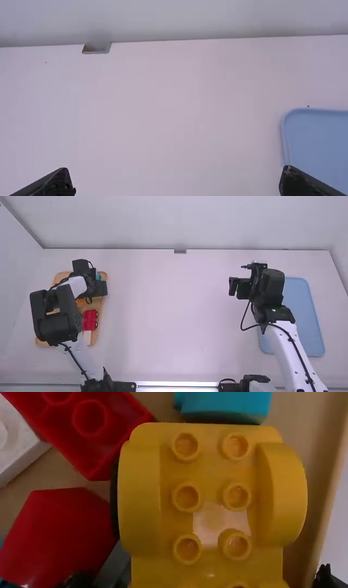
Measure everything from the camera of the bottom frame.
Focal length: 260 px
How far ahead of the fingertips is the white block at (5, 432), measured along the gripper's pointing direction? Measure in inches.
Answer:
1.2 inches.
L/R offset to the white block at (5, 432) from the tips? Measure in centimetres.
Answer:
7.7 centimetres to the left.
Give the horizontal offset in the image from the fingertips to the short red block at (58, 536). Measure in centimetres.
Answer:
4.9 centimetres to the left.
